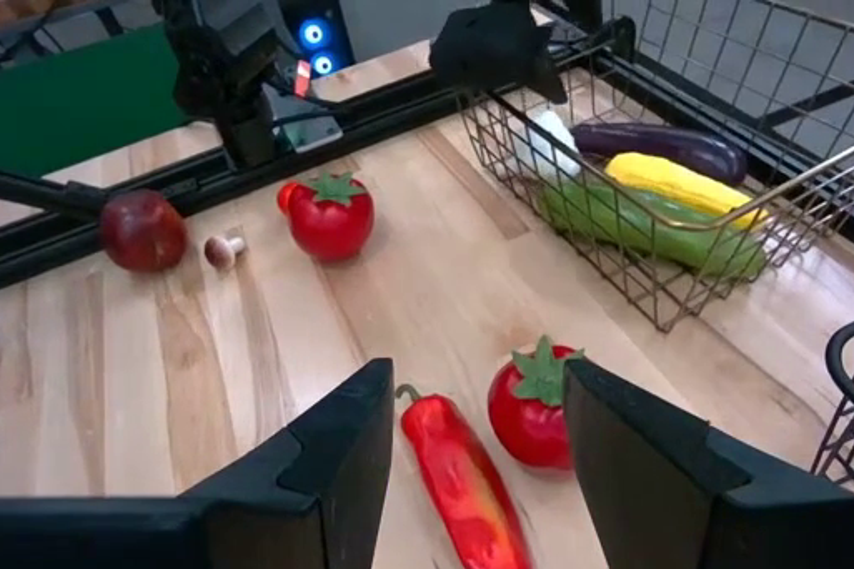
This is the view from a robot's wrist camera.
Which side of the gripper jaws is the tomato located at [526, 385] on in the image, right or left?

right

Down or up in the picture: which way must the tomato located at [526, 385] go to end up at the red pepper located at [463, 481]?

down

